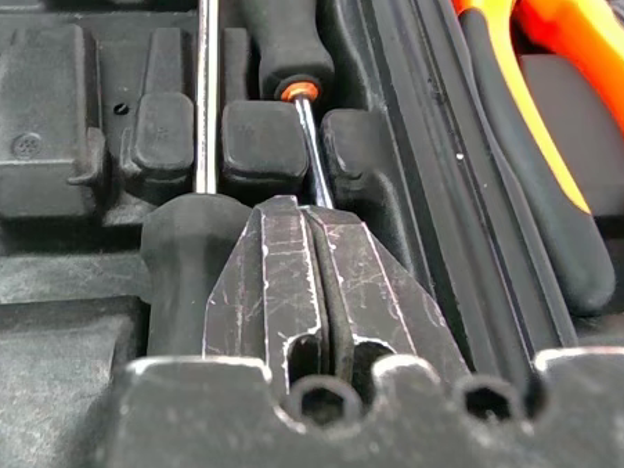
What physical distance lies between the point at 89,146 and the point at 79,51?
1.05 inches

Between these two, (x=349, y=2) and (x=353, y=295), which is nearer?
(x=353, y=295)

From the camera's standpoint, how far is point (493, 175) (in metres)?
0.116

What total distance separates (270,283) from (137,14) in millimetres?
115

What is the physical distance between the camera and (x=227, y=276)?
77 mm

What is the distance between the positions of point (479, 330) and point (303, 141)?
0.171ft

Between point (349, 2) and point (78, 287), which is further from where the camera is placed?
point (349, 2)

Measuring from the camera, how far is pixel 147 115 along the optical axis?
11.5cm

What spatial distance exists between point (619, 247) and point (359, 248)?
0.243 feet

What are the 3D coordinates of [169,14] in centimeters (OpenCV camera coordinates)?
(-4.1, -6.4, 15.1)

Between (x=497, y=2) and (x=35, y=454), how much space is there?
0.147 meters

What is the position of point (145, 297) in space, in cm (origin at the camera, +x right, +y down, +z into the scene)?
(-3.5, 1.3, 11.2)

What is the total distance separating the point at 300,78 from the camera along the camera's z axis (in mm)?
127

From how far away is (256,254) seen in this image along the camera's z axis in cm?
7.9

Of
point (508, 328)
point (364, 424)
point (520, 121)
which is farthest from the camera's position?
point (520, 121)

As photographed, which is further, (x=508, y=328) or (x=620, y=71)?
(x=620, y=71)

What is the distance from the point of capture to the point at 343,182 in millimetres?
116

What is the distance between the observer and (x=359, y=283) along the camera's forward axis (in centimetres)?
7.4

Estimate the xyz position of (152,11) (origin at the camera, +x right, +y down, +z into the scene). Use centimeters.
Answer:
(-4.6, -6.5, 15.0)

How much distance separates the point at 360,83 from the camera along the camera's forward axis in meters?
0.128

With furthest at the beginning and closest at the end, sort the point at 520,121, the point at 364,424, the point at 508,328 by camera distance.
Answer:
the point at 520,121
the point at 508,328
the point at 364,424

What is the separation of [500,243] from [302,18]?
73mm

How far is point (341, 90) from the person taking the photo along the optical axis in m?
0.135
